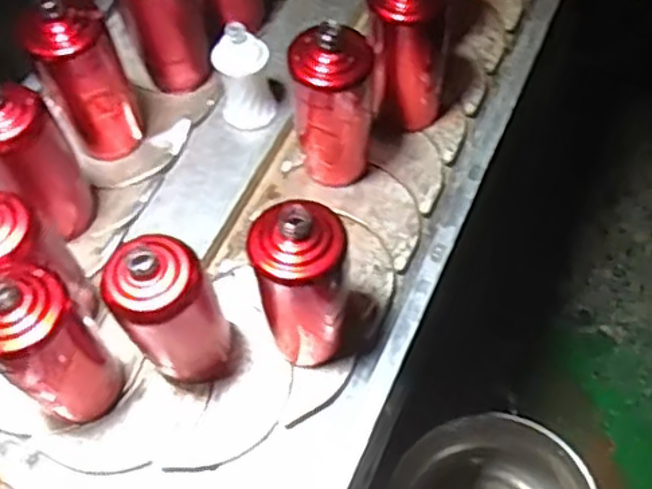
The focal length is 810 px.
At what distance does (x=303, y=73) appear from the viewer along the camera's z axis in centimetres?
80.6

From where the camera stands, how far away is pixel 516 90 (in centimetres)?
95.0

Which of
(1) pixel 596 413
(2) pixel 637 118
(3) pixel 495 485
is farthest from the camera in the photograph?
(2) pixel 637 118

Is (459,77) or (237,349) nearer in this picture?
(237,349)

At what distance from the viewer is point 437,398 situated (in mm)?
1691

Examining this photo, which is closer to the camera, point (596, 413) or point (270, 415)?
point (270, 415)

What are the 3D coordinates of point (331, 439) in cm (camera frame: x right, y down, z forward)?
(0.6, 21.3, 87.2)

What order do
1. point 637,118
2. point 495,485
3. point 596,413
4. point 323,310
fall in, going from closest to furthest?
point 323,310 < point 495,485 < point 596,413 < point 637,118

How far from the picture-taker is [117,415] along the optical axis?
788 millimetres

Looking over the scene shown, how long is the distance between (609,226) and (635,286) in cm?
16.1

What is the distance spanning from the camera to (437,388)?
5.514ft

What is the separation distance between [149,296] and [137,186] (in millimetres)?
283

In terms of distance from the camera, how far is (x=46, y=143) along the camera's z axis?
80.9cm

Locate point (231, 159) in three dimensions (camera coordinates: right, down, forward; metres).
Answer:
(-0.102, -0.093, 0.910)

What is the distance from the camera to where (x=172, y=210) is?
89.7 centimetres

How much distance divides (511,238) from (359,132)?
34.05 inches

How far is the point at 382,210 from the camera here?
2.910 ft

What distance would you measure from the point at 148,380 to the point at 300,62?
34.1cm

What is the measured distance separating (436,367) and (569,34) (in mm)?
704

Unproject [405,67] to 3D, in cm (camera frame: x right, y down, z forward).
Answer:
(8.7, -19.1, 87.9)

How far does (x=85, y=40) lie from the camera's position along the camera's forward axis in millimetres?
820

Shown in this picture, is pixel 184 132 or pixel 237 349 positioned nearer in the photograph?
pixel 237 349

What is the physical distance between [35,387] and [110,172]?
0.940ft
